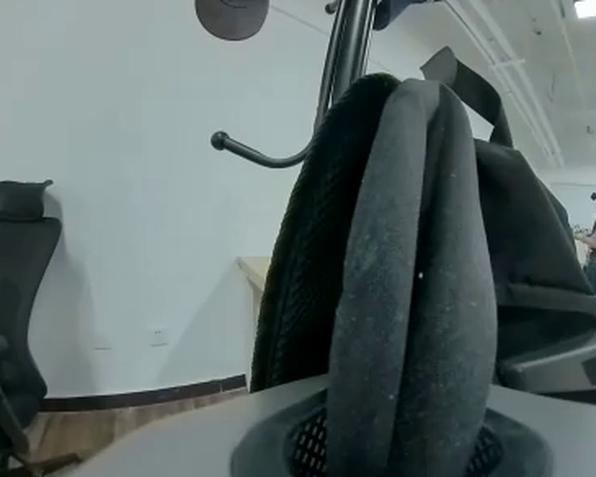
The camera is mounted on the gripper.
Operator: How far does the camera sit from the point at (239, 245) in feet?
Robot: 4.1 ft
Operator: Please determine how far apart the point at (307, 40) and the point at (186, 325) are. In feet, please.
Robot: 5.4 ft
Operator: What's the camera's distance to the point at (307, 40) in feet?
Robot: 4.1 ft
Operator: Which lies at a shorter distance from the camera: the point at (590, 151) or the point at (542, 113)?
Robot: the point at (542, 113)
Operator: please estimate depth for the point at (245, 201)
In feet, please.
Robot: 4.1 ft
